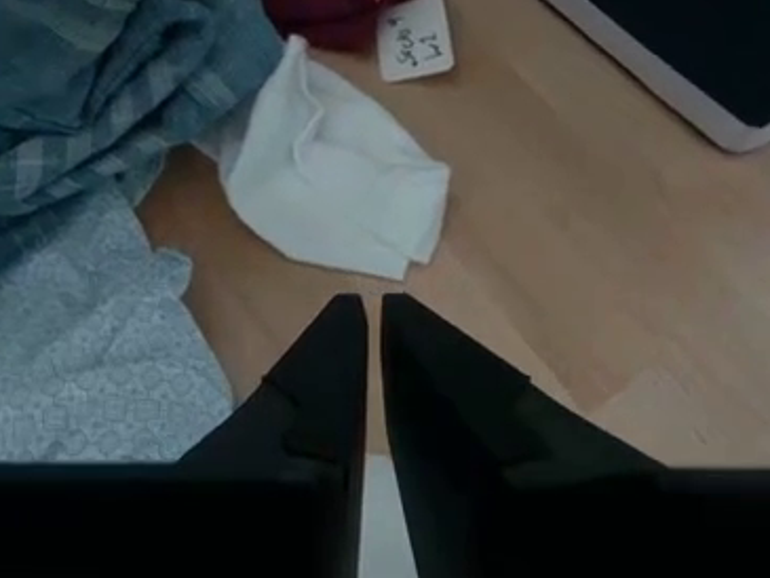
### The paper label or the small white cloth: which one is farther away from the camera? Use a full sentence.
Given the paper label and the small white cloth, the farther one from the lens is the paper label.

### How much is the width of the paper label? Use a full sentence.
The span of the paper label from edge to edge is 0.036 metres.

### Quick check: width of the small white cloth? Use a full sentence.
Edge to edge, the small white cloth spans 0.095 metres.

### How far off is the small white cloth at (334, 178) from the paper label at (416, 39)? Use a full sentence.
The 3D distance between the paper label and the small white cloth comes to 0.096 metres.

